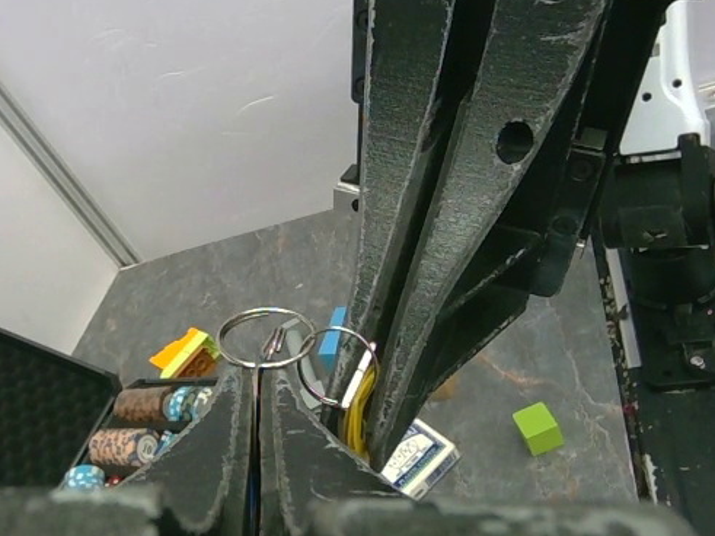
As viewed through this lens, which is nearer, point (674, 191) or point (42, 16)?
point (674, 191)

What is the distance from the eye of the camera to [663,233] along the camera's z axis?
46.4 centimetres

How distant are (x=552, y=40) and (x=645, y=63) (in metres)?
0.04

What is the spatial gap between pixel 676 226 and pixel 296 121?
1.668 ft

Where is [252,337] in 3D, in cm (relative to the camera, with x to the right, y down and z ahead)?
(-12.5, 8.2, 73.1)

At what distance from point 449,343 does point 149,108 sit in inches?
30.67

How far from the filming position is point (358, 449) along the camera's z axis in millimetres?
144

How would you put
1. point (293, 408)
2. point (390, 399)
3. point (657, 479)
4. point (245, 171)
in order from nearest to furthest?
point (293, 408)
point (390, 399)
point (657, 479)
point (245, 171)

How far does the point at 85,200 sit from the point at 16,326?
242 millimetres

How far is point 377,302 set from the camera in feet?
0.49

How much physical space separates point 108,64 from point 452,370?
0.79m

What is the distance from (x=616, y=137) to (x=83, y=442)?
0.62 m

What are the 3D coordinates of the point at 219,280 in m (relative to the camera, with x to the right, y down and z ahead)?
(-0.193, 0.017, 0.856)

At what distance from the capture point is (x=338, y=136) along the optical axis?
33.27 inches

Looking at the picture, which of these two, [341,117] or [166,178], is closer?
[341,117]

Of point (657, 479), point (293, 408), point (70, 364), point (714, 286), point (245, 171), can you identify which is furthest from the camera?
point (245, 171)

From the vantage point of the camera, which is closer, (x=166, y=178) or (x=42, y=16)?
(x=42, y=16)

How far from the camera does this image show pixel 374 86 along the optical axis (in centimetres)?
15.1

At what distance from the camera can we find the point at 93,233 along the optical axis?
99.1 centimetres

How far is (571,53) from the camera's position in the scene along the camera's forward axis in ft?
0.45

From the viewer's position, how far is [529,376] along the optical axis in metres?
0.55

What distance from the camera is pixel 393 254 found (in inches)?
5.87

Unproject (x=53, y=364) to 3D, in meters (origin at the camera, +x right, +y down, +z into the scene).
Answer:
(-0.343, 0.109, 0.664)
